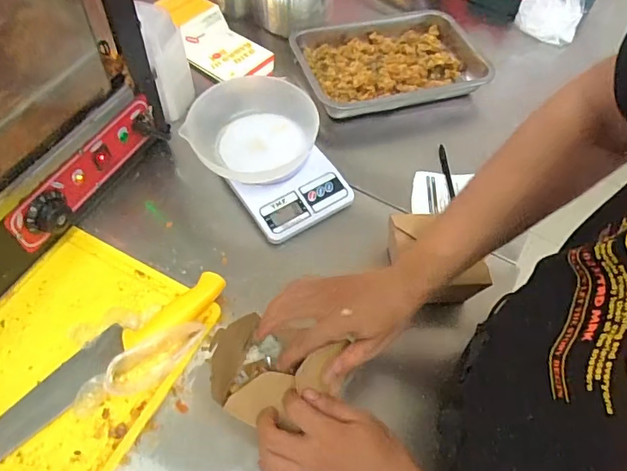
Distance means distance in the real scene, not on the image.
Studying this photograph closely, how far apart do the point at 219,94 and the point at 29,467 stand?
484 mm

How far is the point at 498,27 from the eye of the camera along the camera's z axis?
92.7cm

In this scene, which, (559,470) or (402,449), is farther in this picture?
(559,470)

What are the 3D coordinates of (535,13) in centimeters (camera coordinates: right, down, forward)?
(41.0, -41.0, 89.4)

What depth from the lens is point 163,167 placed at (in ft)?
2.28

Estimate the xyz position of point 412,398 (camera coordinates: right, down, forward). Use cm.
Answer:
(13.2, 21.8, 64.8)

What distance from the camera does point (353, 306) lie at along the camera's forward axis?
0.46 m

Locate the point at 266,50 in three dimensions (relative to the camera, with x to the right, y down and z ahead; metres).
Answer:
(-0.079, -0.311, 0.815)

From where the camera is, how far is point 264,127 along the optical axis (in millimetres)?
682

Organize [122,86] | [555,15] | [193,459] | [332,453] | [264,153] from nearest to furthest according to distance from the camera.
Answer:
1. [332,453]
2. [193,459]
3. [122,86]
4. [264,153]
5. [555,15]

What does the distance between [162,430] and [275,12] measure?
2.254 ft

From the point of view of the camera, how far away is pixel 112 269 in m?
0.59

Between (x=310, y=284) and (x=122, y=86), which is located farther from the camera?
(x=122, y=86)

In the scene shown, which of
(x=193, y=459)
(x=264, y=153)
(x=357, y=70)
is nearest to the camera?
(x=193, y=459)

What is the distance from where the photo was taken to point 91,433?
49.2 cm

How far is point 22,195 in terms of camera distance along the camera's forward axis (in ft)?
1.68

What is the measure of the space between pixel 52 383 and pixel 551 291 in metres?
0.55

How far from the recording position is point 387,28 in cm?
85.1

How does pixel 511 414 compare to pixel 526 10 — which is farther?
pixel 526 10

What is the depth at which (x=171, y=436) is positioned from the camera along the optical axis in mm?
506

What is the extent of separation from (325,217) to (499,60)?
1.693ft

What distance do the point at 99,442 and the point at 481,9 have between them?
96.4 centimetres

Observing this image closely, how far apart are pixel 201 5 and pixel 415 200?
0.51 m
